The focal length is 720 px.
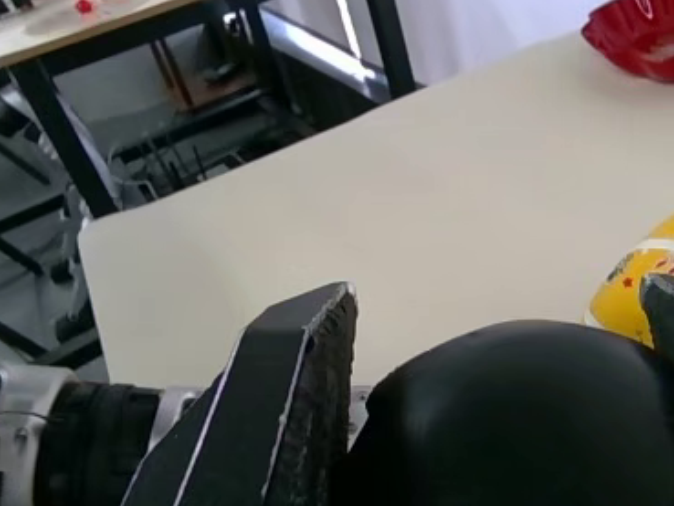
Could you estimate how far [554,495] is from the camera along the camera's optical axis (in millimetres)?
65

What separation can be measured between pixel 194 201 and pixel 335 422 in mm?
700

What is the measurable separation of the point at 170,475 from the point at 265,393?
11 mm

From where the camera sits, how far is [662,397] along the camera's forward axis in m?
0.073

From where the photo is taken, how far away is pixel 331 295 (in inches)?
3.47

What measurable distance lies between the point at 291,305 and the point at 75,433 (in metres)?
0.268

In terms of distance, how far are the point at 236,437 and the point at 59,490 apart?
28.6 cm

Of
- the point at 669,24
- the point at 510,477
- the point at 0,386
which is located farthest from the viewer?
the point at 669,24

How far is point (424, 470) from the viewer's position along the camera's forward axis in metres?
0.071

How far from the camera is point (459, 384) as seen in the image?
0.078 metres

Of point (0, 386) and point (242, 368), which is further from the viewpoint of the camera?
point (0, 386)

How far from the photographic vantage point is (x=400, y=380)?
8.5cm

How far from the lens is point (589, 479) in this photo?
0.214 feet

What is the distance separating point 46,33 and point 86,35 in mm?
84

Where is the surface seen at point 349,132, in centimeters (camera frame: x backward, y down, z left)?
(-80.5, -13.4, -1.6)

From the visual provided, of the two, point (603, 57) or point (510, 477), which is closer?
point (510, 477)

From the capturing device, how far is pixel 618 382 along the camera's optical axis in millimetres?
74

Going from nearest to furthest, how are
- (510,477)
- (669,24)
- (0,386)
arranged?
(510,477) → (0,386) → (669,24)

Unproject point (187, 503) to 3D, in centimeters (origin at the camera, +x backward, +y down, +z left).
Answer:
(-6.1, 2.1, 1.2)

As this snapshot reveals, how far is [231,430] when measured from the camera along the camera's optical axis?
0.066 m

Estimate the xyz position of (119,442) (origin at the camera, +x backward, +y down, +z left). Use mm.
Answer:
(-318, 81, 92)

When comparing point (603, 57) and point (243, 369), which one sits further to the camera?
point (603, 57)
